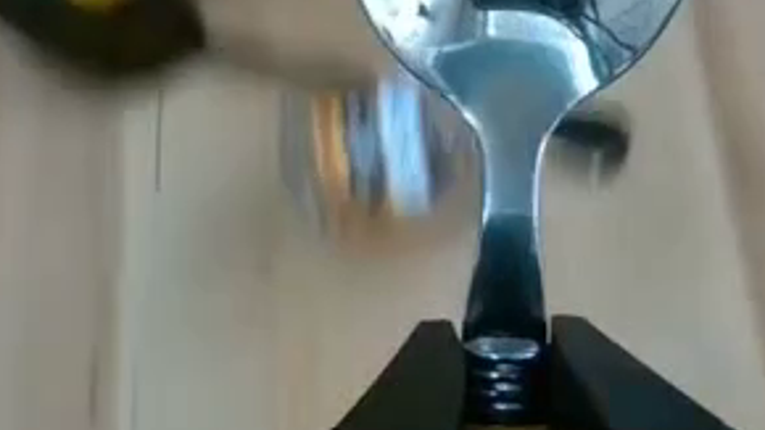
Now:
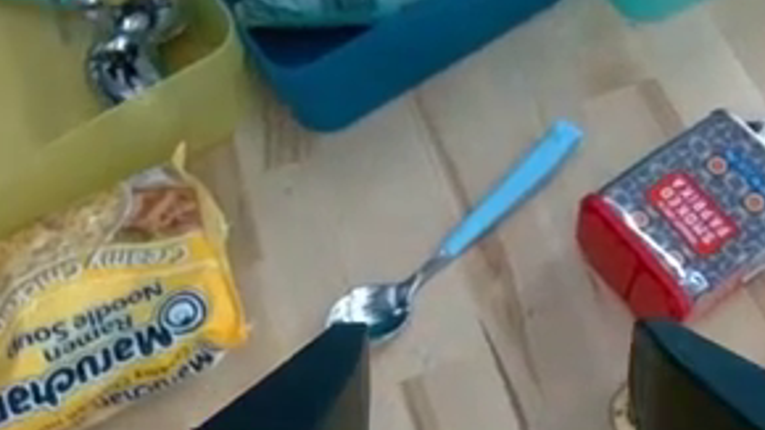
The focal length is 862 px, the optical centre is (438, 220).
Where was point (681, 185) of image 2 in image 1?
out of view
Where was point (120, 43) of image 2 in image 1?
out of view
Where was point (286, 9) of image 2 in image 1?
out of view
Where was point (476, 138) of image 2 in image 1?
out of view
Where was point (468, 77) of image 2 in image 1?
out of view
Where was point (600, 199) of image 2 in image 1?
out of view
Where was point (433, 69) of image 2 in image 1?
out of view
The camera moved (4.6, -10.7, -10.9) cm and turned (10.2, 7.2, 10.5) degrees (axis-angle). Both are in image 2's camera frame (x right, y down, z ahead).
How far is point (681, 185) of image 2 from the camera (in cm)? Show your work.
Match in image 1: out of view, so can't triangulate
Estimated depth ≈ 36.8 cm
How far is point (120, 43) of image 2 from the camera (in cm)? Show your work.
Match in image 1: out of view, so can't triangulate
Estimated depth ≈ 46.7 cm
